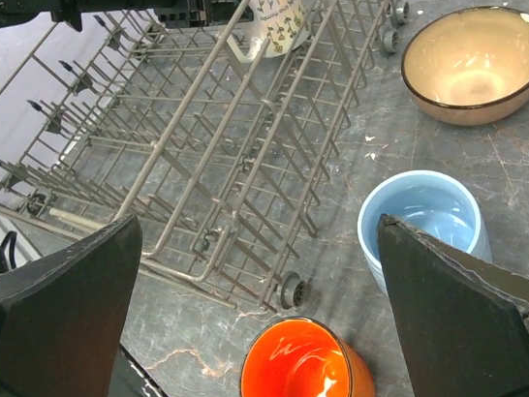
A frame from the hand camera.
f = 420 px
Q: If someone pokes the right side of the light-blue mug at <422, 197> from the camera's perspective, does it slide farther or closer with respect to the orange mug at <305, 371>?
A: closer
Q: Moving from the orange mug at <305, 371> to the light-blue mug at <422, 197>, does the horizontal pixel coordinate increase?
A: yes
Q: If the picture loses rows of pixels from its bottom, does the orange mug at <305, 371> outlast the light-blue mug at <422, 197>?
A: no
